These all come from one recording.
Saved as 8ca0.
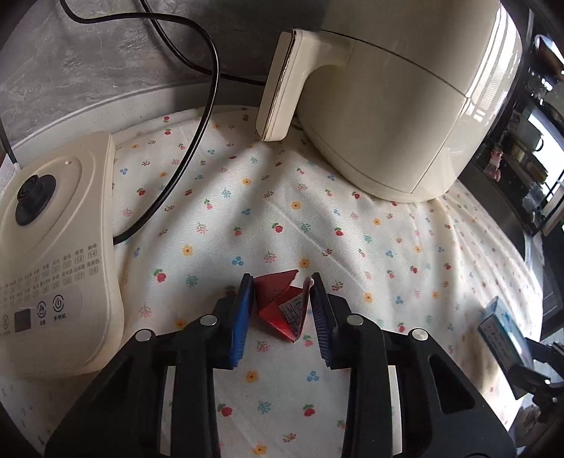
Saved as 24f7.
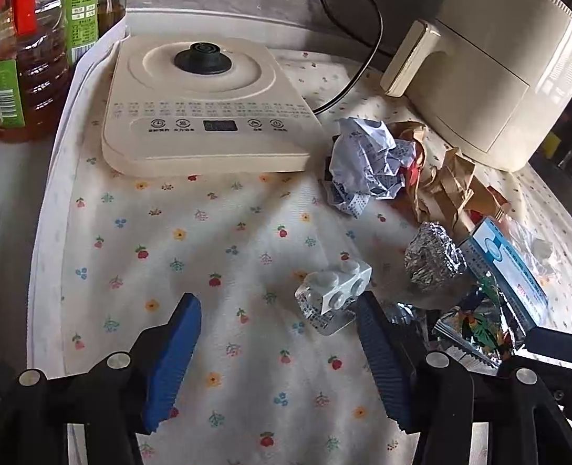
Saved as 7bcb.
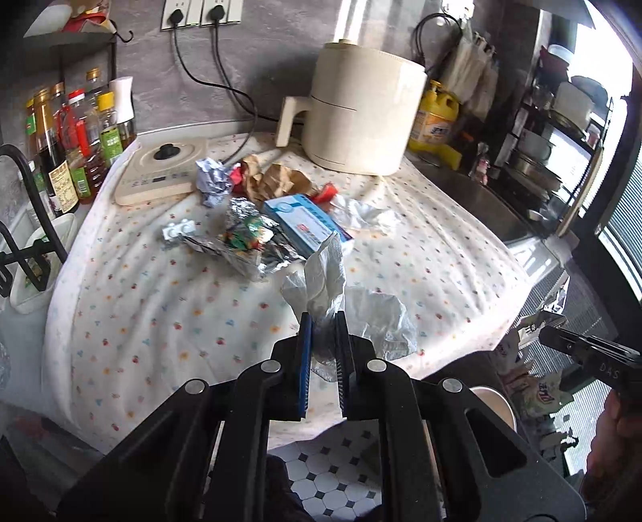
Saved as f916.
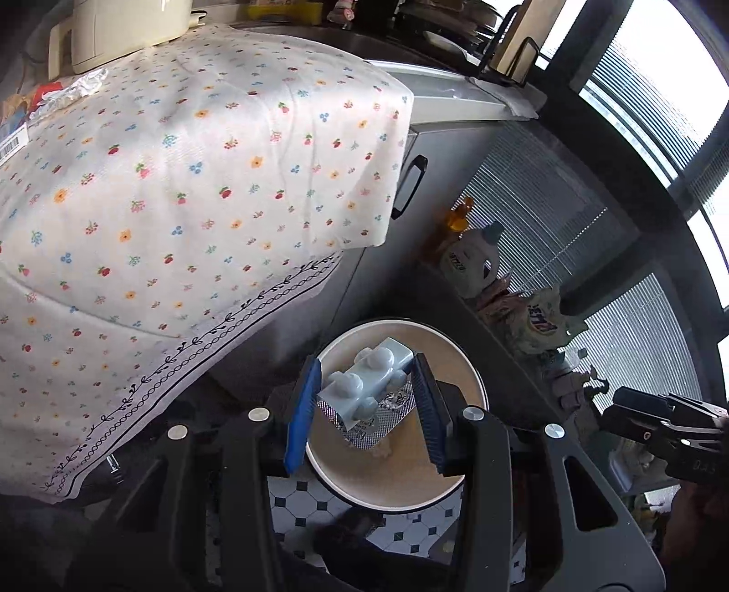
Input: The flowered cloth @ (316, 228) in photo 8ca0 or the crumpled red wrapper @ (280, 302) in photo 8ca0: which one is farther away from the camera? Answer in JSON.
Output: {"value": "flowered cloth"}
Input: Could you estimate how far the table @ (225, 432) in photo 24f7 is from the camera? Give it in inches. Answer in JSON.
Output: {"value_in": 4.9}
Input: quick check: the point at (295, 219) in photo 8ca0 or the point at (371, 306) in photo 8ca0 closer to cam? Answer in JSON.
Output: {"value": "point at (371, 306) in photo 8ca0"}
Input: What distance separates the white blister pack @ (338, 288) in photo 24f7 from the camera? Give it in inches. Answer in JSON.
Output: {"value_in": 6.4}
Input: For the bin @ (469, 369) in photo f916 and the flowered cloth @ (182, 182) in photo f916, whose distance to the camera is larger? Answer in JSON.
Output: {"value": "bin"}
